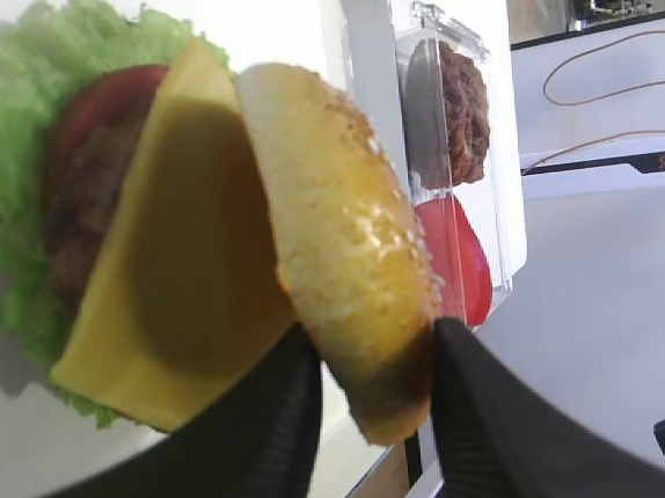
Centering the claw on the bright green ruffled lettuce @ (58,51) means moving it 73 millimeters to the left and 65 millimeters up.
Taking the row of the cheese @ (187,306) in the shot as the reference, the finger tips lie below it.
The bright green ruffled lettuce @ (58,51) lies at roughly 132 millimeters from the camera.
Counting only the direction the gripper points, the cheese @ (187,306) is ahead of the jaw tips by 10 millimeters.
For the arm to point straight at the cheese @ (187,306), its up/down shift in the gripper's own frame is 13 millimeters up.
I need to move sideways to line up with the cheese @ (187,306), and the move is 42 millimeters to the left.
